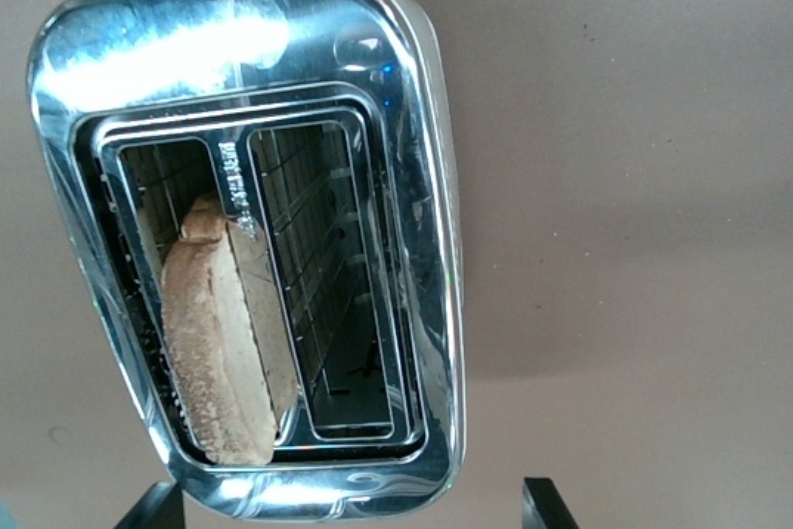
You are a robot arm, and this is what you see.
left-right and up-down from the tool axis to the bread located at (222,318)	left by 50mm, then up by 44mm
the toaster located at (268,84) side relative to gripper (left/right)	left
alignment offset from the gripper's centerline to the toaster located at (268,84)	left by 33mm, then up by 125mm
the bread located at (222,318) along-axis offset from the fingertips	40mm
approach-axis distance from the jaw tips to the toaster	43mm
